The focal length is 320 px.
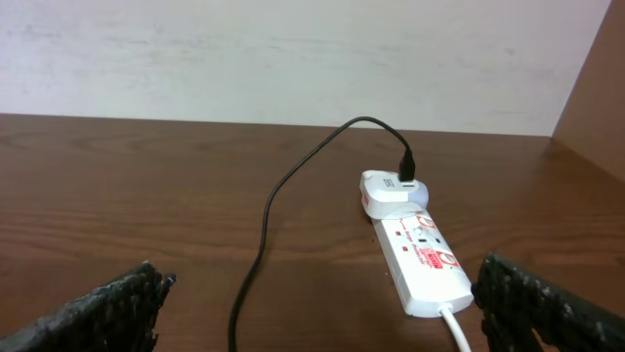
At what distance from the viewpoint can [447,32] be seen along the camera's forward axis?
55.4 centimetres

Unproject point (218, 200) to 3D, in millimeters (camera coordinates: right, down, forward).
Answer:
(-117, 34, 405)

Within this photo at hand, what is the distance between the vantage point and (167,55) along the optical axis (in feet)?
1.797

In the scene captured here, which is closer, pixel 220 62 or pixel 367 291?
pixel 367 291

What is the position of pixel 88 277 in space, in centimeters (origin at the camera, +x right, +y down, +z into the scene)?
(-20.6, 9.6, 29.3)

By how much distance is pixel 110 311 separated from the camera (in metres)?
0.071

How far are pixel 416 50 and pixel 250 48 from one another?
0.971 ft

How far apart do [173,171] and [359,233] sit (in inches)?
10.98

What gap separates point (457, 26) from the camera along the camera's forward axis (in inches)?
21.61

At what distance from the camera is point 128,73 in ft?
1.835

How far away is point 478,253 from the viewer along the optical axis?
0.355 metres

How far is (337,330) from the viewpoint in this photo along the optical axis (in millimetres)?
265

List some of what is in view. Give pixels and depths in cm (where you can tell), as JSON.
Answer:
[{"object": "white cord", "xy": [459, 332]}, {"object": "socket", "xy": [422, 265], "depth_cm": 29.8}]

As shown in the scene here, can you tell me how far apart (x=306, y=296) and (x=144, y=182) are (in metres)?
0.281

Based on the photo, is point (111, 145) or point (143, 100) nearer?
point (111, 145)

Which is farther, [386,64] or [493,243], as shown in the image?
[386,64]

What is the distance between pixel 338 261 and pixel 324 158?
220 millimetres

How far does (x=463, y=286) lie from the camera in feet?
0.931
